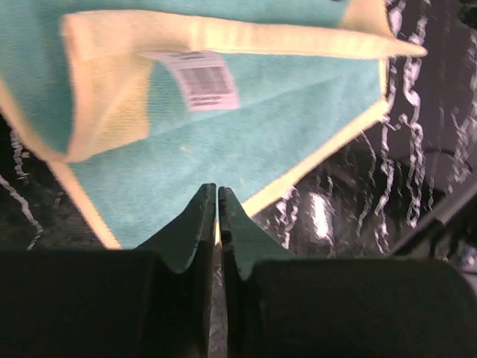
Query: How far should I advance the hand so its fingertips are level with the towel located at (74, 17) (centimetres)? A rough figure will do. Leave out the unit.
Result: 4
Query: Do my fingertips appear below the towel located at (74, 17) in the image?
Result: yes
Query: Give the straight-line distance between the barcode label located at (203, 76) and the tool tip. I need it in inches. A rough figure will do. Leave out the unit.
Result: 2
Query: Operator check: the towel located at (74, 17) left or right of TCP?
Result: left
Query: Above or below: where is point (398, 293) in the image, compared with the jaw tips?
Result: below
